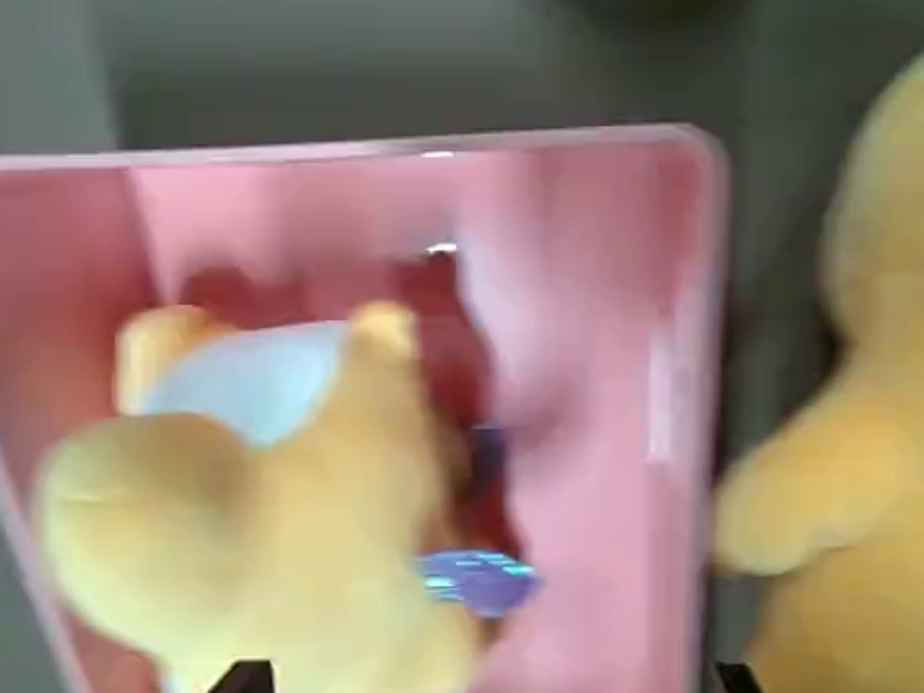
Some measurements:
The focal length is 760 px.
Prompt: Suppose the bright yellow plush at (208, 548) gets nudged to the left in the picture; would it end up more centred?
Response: No

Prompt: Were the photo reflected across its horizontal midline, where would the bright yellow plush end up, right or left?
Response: Left

